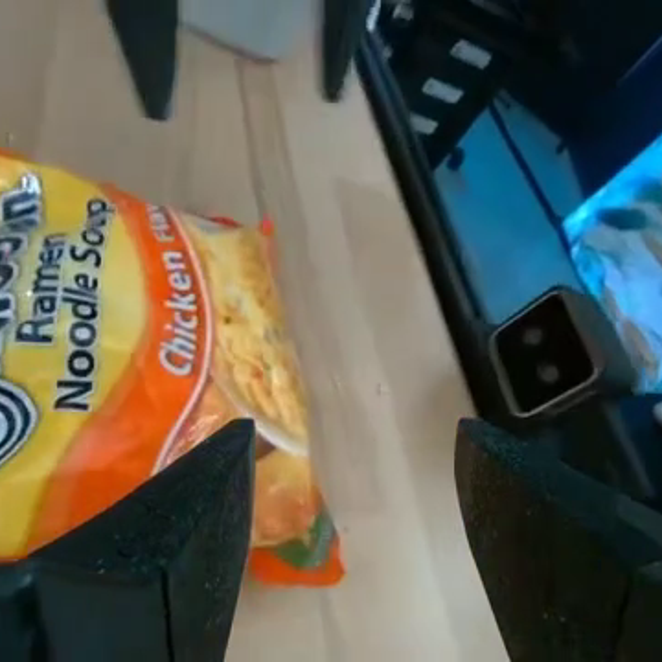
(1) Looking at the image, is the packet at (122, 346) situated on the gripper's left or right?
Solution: left
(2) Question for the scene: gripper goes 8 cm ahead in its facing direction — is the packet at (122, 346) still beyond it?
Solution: no
